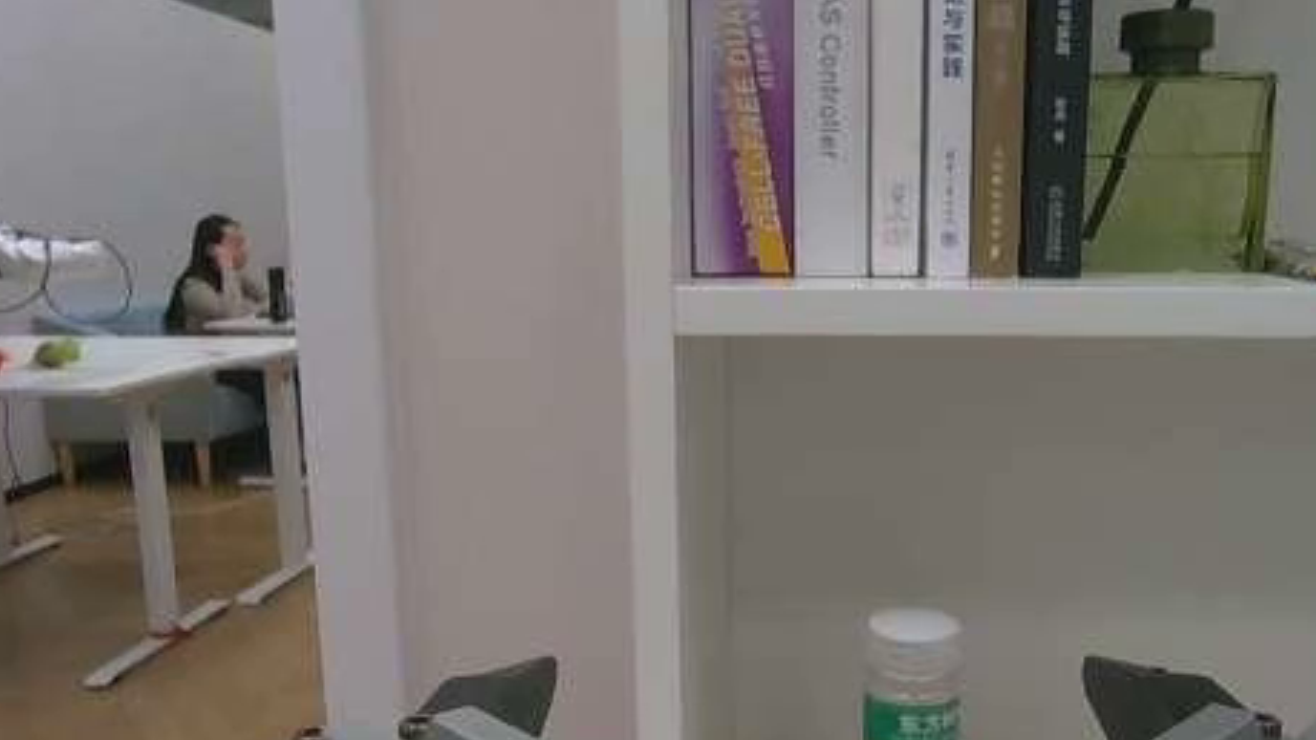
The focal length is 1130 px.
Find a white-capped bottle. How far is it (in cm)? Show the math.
Pixel: (916, 646)
Edge pixels: (864, 692), (959, 692)
Apparent size = 959 - 864 = 95 px
Actual size ~ 3.9 cm
Distance from the camera = focal length * actual size / apparent size = 1130 * 3.9 / 95 = 46.4 cm
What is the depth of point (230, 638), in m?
2.972
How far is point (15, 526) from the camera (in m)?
3.958
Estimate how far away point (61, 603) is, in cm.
323.5
